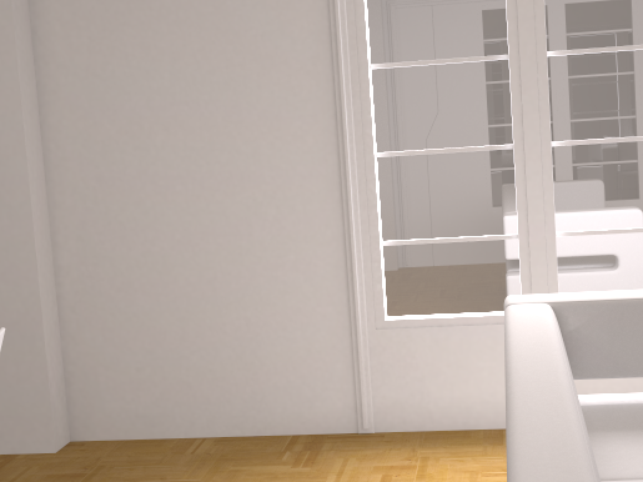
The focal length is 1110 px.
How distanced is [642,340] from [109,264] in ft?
8.98

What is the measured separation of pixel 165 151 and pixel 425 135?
1216 millimetres

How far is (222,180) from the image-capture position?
518cm

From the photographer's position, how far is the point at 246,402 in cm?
529

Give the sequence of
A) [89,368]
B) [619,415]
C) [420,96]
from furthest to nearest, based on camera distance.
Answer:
[89,368]
[420,96]
[619,415]

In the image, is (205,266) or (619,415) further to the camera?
(205,266)

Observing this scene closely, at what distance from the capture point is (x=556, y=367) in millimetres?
2633

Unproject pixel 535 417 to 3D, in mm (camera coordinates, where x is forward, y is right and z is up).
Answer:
(2228, 432, -357)

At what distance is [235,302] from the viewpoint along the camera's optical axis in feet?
17.2

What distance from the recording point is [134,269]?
17.4ft

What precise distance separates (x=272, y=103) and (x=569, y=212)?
145 centimetres

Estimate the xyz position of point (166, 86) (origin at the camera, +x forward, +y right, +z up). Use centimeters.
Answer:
(517, -72, 72)

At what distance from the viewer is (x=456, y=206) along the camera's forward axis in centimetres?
507

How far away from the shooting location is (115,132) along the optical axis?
206 inches

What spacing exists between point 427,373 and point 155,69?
1.90 m

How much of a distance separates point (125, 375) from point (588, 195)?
235 cm

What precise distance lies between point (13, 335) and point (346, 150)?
1.79 metres

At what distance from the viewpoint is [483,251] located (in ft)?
16.6

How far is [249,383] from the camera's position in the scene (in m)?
5.28

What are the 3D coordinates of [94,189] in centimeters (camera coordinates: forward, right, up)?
(528, -108, 25)

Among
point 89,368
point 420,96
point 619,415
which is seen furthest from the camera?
point 89,368

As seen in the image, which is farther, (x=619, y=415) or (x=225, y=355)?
(x=225, y=355)
